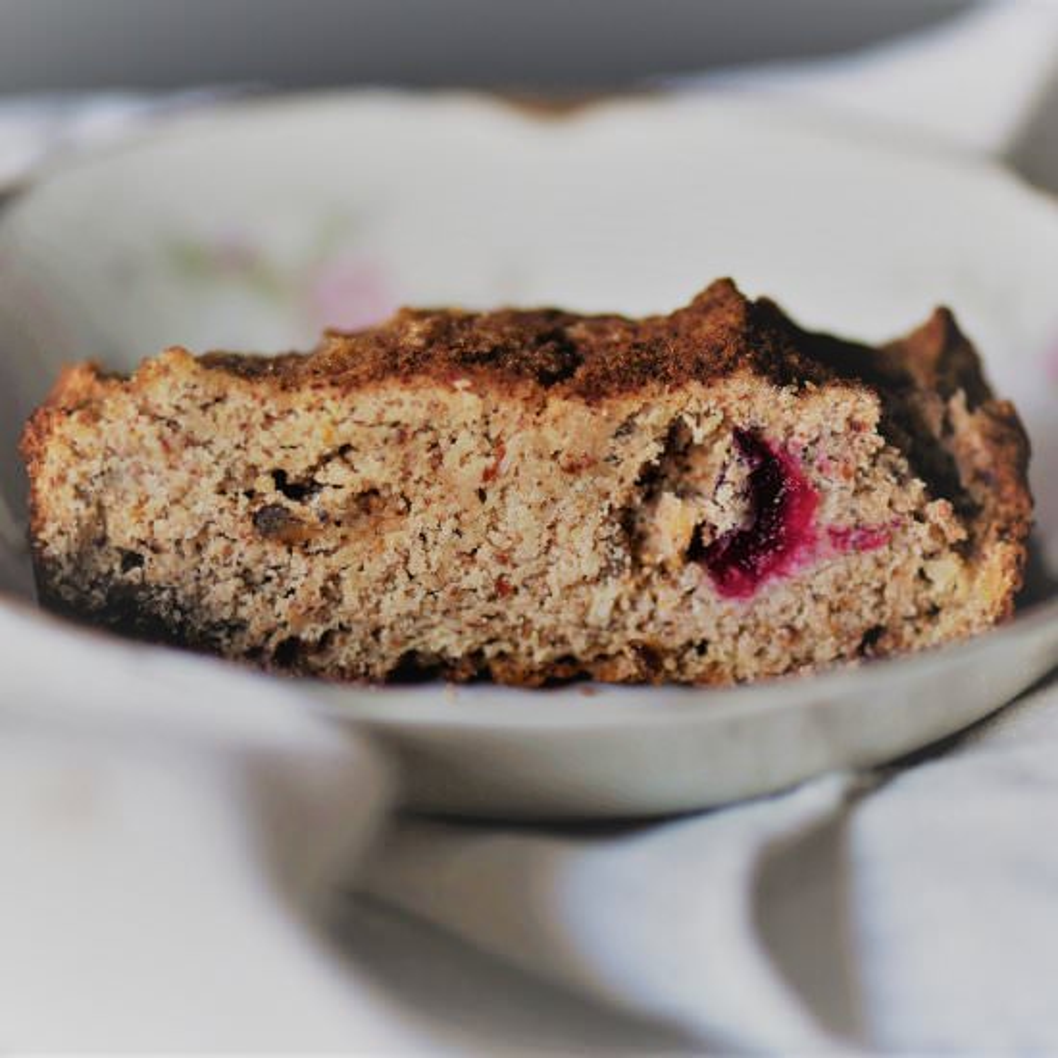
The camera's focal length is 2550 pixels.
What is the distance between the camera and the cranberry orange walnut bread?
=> Depth: 26.2 cm.
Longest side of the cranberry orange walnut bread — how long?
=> It's 10.3 cm long.
